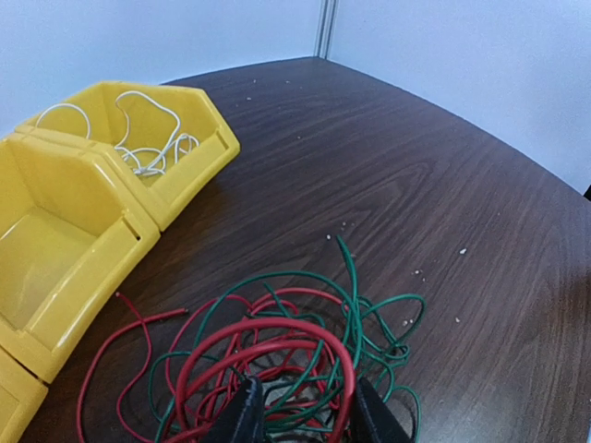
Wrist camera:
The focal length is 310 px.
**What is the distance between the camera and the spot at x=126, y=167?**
About 17.5 centimeters

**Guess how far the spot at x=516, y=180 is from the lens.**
About 37.8 centimeters

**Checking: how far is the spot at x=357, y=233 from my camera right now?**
About 25.5 centimeters

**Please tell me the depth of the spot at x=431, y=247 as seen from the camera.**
About 25.4 centimeters

